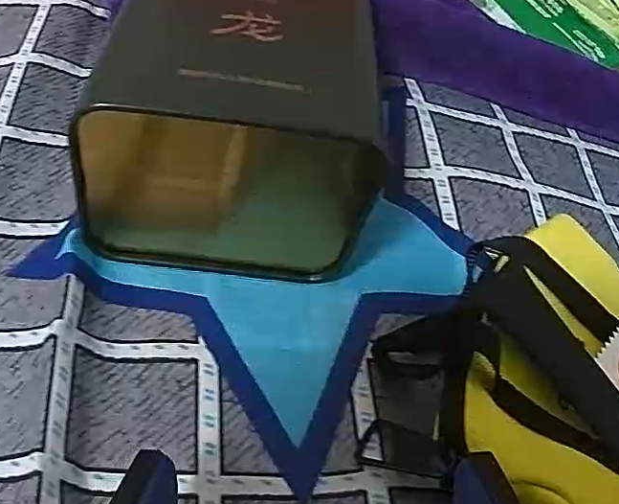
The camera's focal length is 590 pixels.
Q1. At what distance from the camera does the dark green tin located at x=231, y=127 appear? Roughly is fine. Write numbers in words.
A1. thirteen centimetres

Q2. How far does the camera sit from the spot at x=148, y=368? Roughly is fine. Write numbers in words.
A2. sixteen centimetres

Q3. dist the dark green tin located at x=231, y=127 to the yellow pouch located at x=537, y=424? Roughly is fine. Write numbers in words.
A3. eleven centimetres

